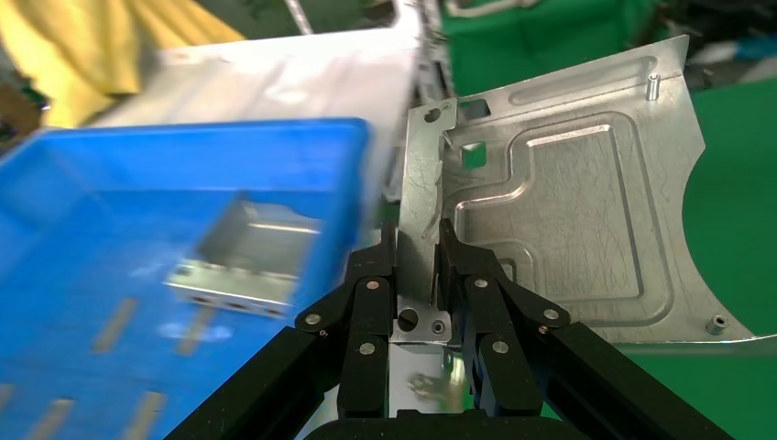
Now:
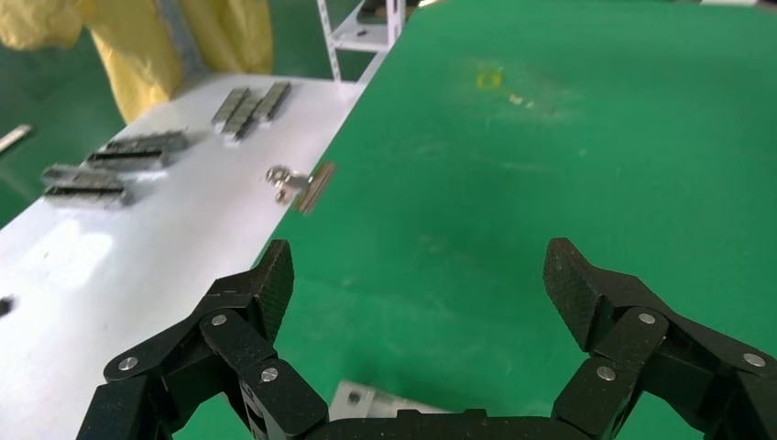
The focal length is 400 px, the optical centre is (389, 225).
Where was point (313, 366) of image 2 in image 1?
out of view
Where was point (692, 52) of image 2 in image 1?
[749, 150]
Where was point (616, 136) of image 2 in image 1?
[708, 270]
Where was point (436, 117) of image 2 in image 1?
hidden
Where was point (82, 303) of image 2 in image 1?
out of view
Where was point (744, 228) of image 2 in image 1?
out of view
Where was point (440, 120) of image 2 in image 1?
hidden
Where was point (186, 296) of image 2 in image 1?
out of view
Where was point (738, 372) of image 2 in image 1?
on the gripper
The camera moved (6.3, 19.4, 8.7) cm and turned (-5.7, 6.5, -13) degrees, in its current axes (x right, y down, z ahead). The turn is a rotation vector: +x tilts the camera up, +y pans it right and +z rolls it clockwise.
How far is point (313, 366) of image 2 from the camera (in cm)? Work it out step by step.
Same point in image 1: out of view, so can't triangulate
Estimated depth ≈ 29.7 cm
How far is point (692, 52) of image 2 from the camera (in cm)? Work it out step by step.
Same point in image 1: (749, 150)
Lens distortion: small
With the camera's turn undone = (749, 150) rotated by (5.7, -6.5, 13) degrees = (689, 189)
Shift in y = 189 - 52 = 137 px
Pixels from centre = 189 - 225 = -36 px
Depth = (focal length * move down - pixels from centre * move ahead) / shift = (400 * 19.4 - (-36) * 8.7) / 137 = (7760 - (-313.2)) / 137 = 8073.2 / 137 = 58.9 cm
